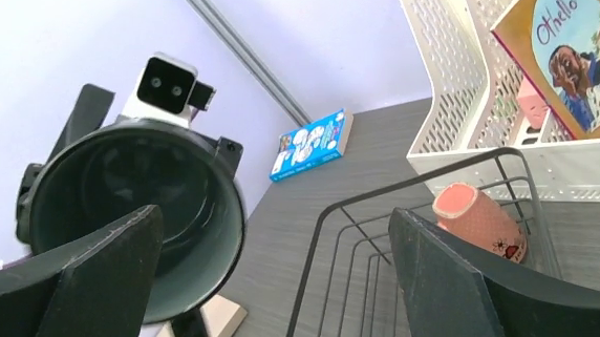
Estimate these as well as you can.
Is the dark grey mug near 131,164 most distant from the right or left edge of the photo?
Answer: Right.
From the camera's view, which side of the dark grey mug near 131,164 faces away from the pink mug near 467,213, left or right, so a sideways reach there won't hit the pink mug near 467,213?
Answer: Left.
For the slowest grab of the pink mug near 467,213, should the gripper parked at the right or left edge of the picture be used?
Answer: Left.
